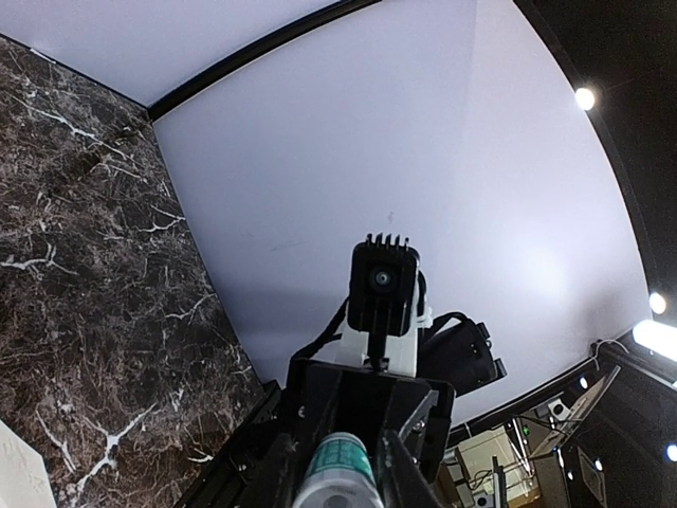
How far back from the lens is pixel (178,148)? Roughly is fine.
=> 82 cm
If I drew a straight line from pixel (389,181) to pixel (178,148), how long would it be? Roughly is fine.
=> 52 cm
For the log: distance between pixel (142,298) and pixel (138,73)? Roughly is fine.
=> 51 cm
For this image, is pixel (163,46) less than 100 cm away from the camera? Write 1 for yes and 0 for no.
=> 1
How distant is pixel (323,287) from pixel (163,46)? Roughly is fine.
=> 62 cm
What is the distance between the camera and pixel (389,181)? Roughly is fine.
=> 75 cm
